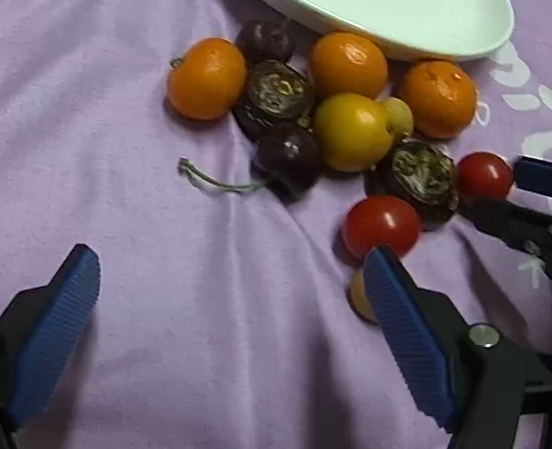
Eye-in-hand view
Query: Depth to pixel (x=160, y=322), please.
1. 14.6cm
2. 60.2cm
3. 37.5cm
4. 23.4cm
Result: 1
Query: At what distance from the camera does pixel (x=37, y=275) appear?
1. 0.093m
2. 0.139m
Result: 2
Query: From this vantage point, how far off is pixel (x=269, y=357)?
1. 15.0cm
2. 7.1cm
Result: 1
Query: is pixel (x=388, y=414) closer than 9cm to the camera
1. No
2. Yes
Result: 1
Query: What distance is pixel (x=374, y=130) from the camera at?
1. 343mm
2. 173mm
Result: 2
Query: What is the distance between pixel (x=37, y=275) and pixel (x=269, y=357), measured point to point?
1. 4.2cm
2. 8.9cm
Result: 2
